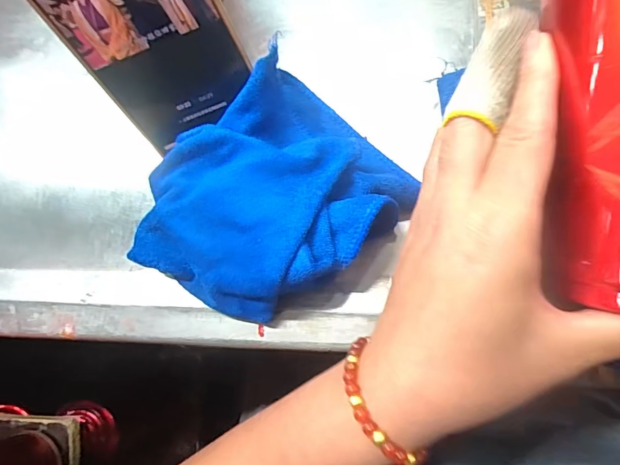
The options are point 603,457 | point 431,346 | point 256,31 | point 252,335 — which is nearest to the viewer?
point 431,346

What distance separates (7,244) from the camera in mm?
305

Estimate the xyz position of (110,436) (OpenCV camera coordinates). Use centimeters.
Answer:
(-22.9, 23.7, 50.0)

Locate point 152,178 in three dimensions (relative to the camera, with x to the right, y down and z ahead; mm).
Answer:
(-92, -32, 257)

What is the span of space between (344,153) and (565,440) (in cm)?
20.0

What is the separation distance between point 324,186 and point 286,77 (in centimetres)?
9.2

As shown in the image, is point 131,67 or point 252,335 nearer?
point 131,67

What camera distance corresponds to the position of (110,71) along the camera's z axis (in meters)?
0.225

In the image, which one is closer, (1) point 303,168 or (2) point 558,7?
(2) point 558,7

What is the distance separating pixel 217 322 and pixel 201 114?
0.125 m

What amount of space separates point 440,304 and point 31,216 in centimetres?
28.2

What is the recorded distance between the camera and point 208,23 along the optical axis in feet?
0.702

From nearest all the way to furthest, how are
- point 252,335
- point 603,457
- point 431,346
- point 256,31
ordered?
1. point 431,346
2. point 603,457
3. point 252,335
4. point 256,31

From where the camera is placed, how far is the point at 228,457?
0.215 meters

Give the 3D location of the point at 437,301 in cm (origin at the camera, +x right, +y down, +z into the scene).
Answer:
(4.7, 2.5, 14.7)

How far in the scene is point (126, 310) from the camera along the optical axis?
0.277 metres

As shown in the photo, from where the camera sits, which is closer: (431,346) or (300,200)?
(431,346)

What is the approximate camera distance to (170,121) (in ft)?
0.819

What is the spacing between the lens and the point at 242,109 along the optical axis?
0.793 feet

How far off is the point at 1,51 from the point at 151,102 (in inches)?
6.25

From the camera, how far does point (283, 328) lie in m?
0.255

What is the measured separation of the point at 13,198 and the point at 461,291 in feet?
0.992

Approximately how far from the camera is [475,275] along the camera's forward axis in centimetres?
13.8
